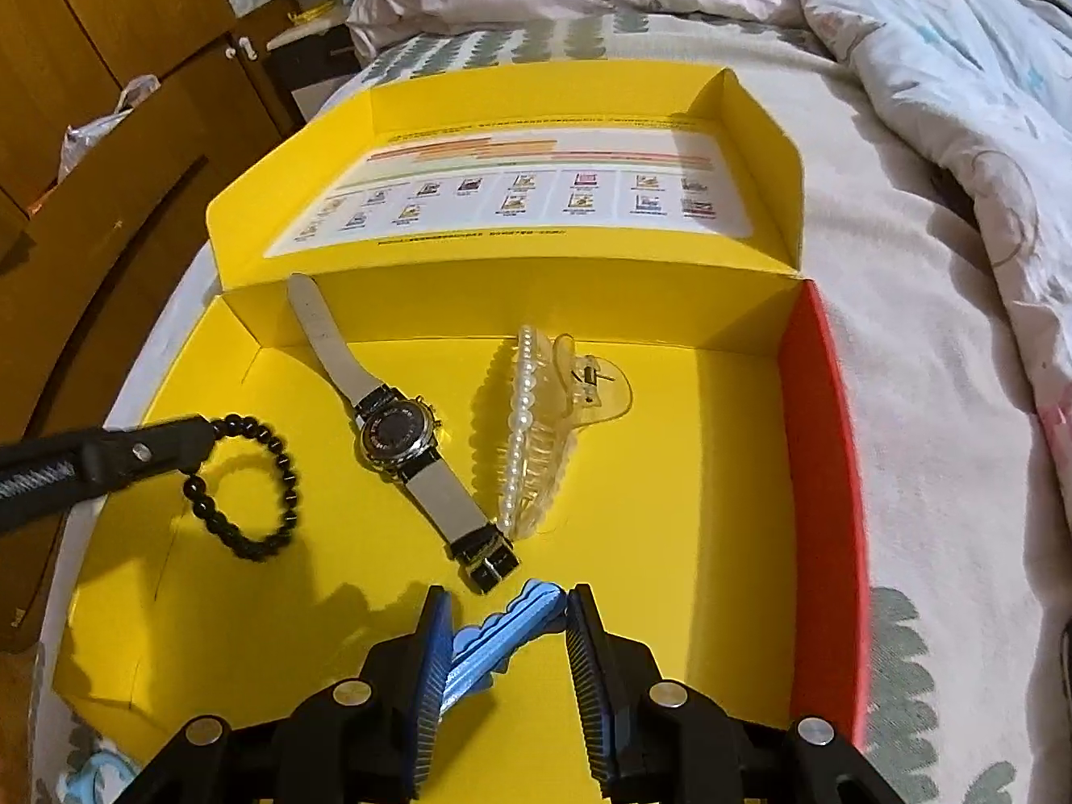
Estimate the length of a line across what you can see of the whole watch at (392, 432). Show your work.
Actual size ≈ 3.8 cm
Endpoints: (364, 456), (426, 403)
Apparent size = √((426 - 364)² + (456 - 403)²) = 82 px
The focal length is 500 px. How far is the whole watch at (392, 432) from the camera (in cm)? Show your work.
Depth = focal length · actual size / apparent size = 500 · 3.8 / 82 = 23.2 cm
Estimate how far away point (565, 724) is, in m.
0.165
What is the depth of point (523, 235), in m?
0.221
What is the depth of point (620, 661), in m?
0.087
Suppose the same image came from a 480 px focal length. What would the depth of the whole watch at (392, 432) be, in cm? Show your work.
Depth = focal length · actual size / apparent size = 480 · 3.8 / 82 = 22.2 cm
